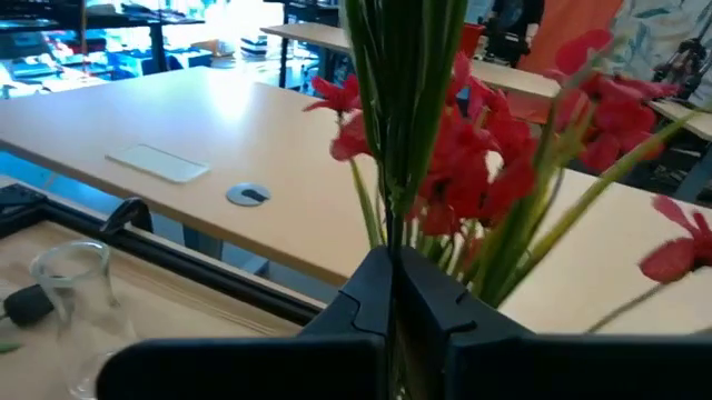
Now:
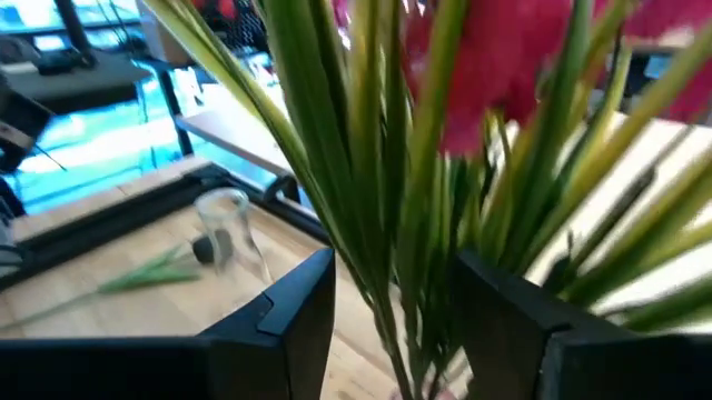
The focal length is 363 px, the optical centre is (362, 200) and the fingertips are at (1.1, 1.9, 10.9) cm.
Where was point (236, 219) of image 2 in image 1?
[97, 277]
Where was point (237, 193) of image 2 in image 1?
[95, 246]
